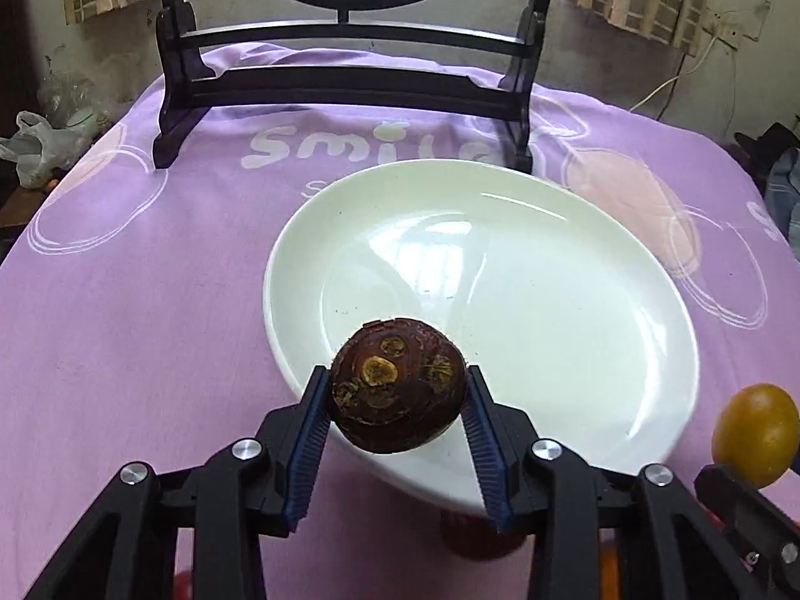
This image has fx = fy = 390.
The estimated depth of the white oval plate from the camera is 23cm.
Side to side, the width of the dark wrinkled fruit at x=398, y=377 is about 4cm.
